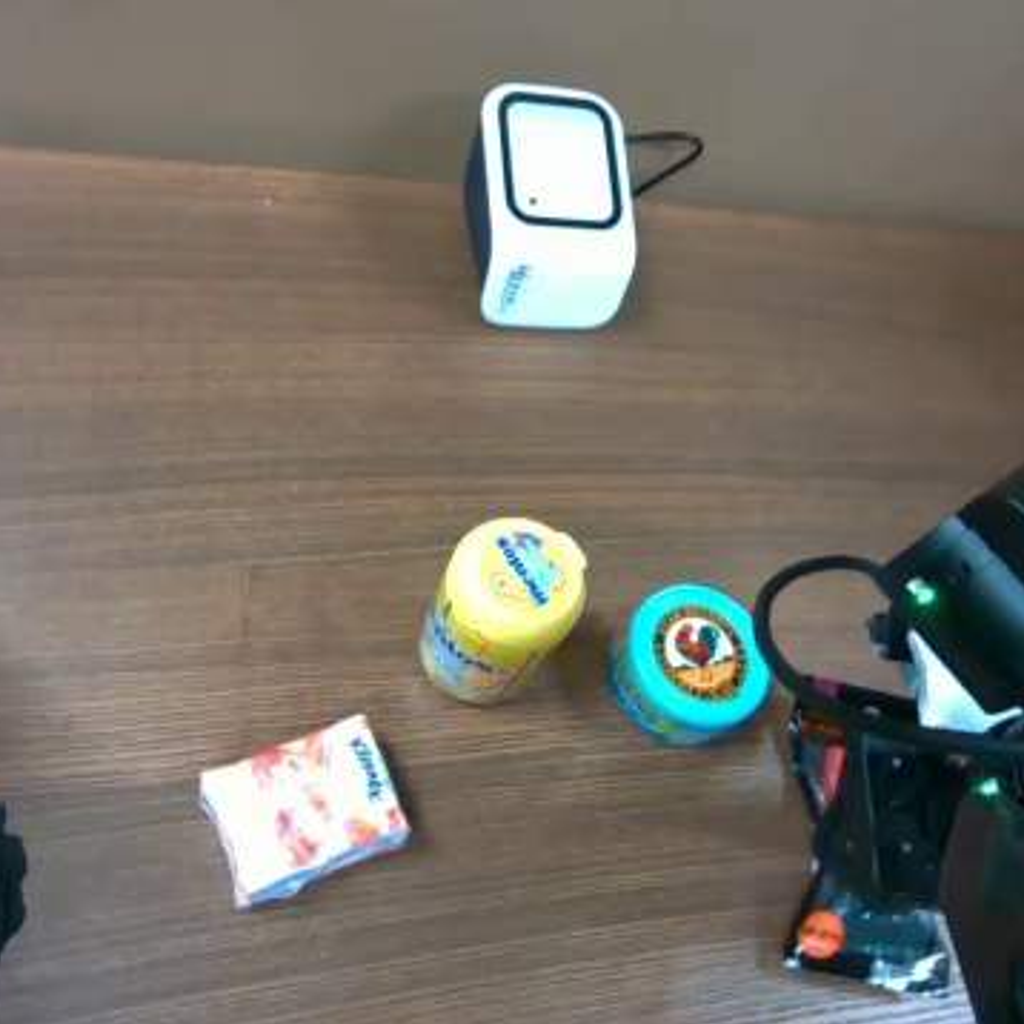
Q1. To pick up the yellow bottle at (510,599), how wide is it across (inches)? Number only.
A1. 2.0

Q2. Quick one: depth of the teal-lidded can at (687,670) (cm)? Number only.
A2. 43.5

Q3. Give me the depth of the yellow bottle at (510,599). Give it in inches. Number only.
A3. 14.4

